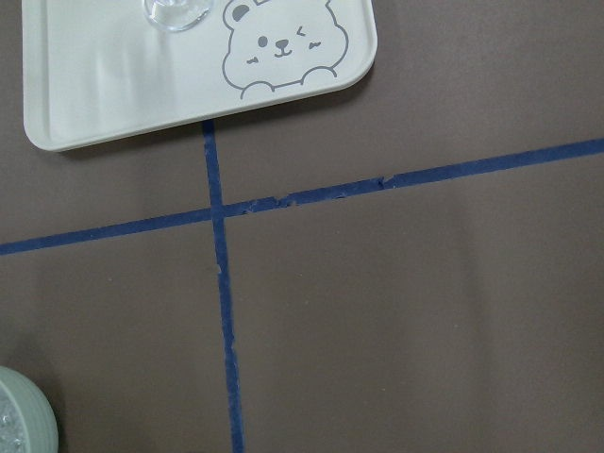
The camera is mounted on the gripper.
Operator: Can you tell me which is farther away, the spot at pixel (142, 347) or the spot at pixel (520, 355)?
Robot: spot at pixel (142, 347)
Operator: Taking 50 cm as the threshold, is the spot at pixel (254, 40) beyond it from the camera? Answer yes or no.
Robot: no
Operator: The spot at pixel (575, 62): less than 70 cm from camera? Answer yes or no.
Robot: yes
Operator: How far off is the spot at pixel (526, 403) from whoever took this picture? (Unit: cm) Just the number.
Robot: 28.3
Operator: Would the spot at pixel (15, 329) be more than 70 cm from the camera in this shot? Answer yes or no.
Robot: no
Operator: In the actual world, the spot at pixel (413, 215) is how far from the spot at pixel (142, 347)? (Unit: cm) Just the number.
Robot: 23.4
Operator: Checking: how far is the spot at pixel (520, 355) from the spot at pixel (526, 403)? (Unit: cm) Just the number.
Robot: 3.1
